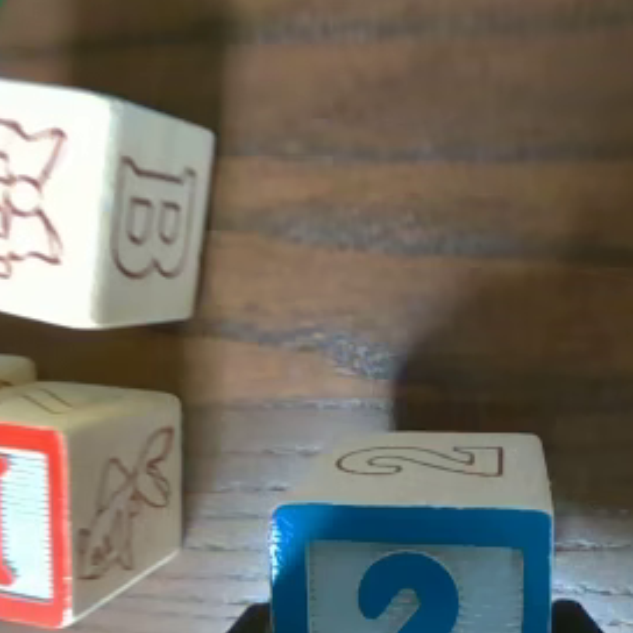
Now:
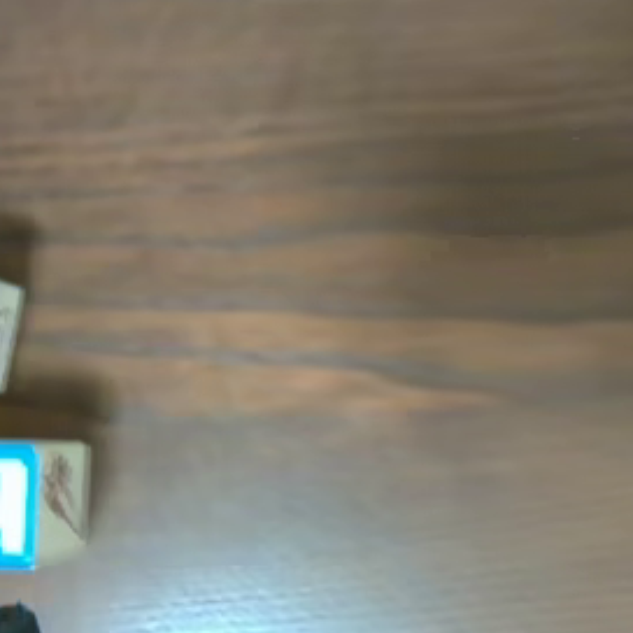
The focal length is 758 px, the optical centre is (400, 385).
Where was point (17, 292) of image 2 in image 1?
[204, 137]
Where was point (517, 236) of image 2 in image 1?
out of view
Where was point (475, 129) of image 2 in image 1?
out of view
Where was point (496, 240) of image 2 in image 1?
out of view
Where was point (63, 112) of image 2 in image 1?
out of view
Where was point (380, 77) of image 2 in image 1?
out of view
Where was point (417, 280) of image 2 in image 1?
out of view
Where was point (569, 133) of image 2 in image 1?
out of view
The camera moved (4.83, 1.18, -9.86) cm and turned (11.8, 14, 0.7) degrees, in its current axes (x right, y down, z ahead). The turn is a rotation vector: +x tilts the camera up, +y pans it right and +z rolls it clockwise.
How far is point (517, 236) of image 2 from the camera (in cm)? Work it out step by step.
In image 1: out of view, so can't triangulate
Depth by eye ≈ 21.2 cm
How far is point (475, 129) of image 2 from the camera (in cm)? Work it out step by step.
In image 1: out of view, so can't triangulate
Depth by eye ≈ 21.4 cm
